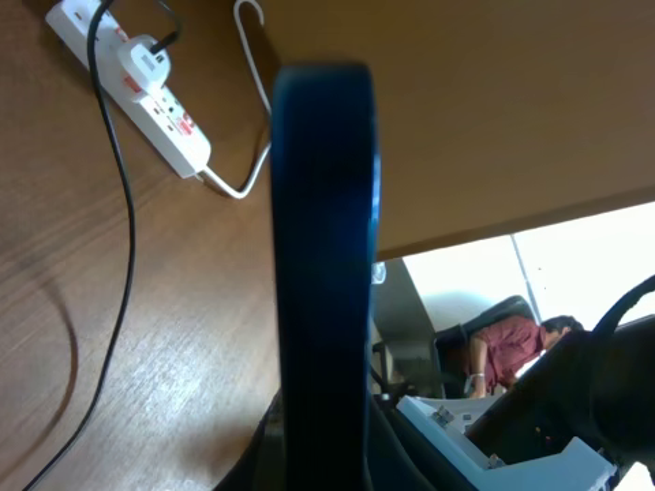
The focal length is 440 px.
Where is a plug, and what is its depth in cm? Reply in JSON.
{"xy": [143, 66], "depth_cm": 43.2}
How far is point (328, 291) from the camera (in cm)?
5.6
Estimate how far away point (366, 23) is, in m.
0.783
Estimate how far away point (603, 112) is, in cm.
73.4
